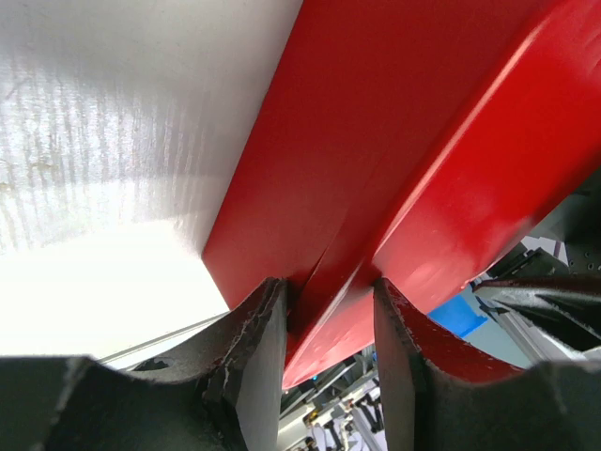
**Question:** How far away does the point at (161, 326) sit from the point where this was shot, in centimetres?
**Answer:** Around 23.9 centimetres

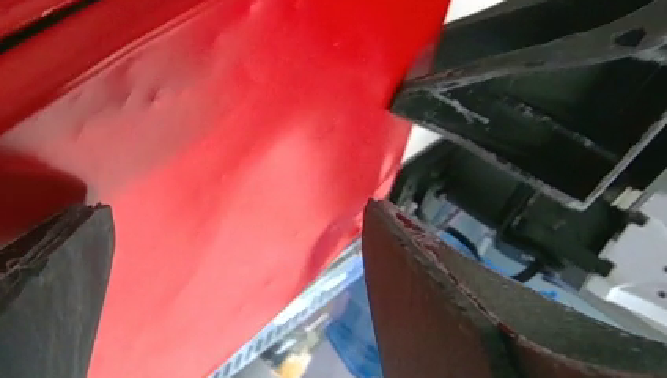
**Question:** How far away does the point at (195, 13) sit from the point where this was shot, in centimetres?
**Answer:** Around 13.5 centimetres

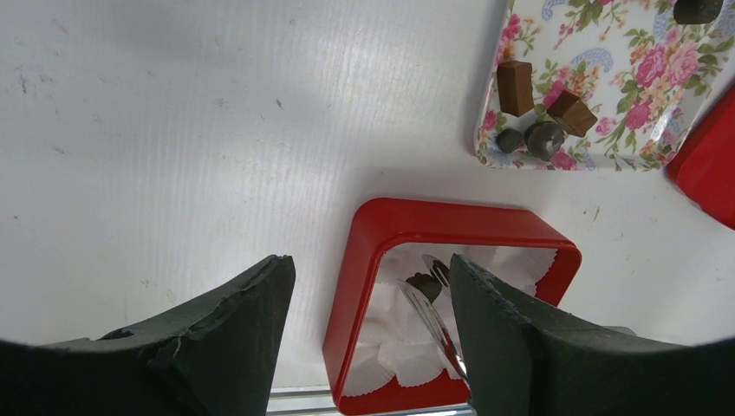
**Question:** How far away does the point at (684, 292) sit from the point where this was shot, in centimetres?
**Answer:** Around 49.7 centimetres

